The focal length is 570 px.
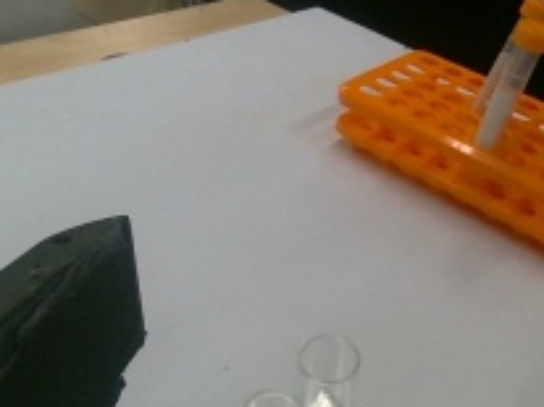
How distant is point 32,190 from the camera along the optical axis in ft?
1.159

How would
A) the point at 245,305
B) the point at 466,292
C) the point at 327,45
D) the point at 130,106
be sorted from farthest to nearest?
the point at 327,45 > the point at 130,106 > the point at 466,292 > the point at 245,305

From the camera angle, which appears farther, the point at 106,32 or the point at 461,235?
the point at 106,32

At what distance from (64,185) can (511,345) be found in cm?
27.2

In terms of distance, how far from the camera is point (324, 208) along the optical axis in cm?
36.6

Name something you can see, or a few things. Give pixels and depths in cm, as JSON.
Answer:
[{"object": "orange-capped tube", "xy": [508, 74], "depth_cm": 32.2}]

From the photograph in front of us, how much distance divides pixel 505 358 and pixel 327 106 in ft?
0.872

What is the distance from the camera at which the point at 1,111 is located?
1.364 ft

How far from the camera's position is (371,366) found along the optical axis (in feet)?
0.884

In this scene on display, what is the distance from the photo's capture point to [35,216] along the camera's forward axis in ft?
1.096

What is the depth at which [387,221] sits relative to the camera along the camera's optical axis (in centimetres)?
36.2

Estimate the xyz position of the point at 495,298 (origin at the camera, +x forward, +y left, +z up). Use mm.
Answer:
(315, -130, -55)

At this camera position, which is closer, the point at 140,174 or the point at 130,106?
the point at 140,174

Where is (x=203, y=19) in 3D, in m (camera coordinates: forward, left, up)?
(0.650, 0.071, 0.200)

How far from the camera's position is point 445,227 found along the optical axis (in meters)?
0.363

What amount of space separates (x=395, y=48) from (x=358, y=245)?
326 millimetres

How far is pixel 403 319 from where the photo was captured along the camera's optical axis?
0.971 feet

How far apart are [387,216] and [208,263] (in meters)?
0.121
